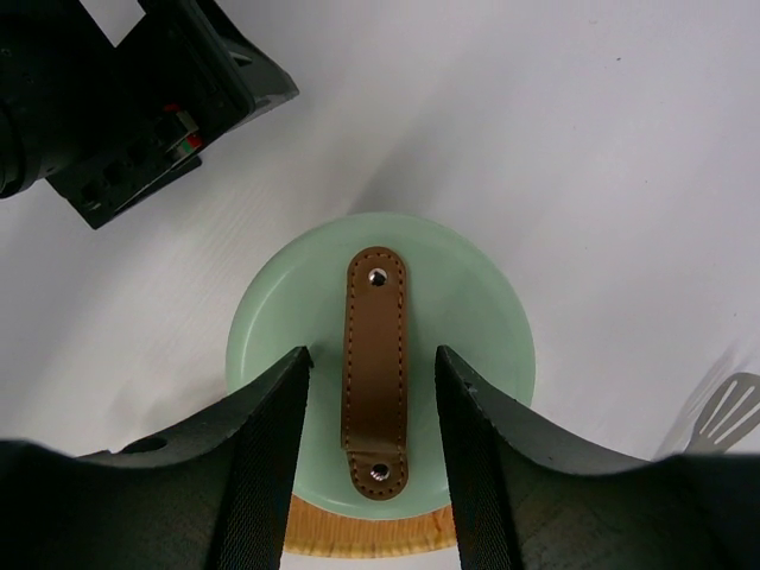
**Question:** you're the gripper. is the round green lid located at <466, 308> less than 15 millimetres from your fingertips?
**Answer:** Nope

